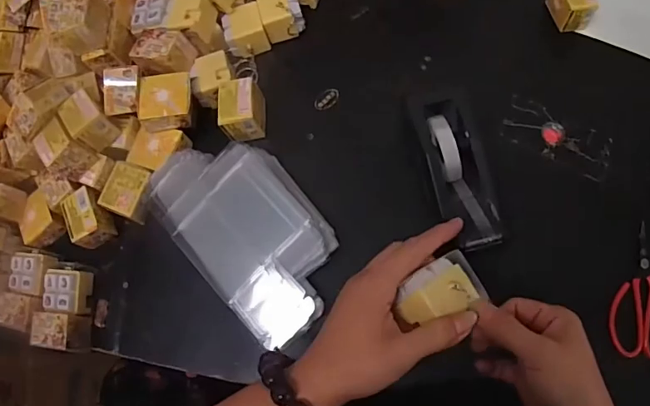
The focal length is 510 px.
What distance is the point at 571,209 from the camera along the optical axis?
454 millimetres

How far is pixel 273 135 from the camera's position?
519 mm

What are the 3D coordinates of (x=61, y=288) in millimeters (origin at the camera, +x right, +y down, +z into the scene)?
(-266, 72, 462)

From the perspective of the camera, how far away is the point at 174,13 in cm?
47.7

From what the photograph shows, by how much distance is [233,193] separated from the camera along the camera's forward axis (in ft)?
1.490

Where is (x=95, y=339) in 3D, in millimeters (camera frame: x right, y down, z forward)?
(-244, 132, 487)

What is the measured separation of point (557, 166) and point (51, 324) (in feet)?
1.718

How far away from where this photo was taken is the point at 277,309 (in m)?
0.426

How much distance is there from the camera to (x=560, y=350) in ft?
0.978

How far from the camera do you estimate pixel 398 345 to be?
320 mm

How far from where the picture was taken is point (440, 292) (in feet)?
1.118

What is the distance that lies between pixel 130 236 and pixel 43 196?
114mm

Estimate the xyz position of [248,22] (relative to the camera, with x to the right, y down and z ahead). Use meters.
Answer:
(-0.081, -0.191, 0.510)

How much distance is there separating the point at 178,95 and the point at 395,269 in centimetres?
26.7

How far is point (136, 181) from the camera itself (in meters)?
0.488
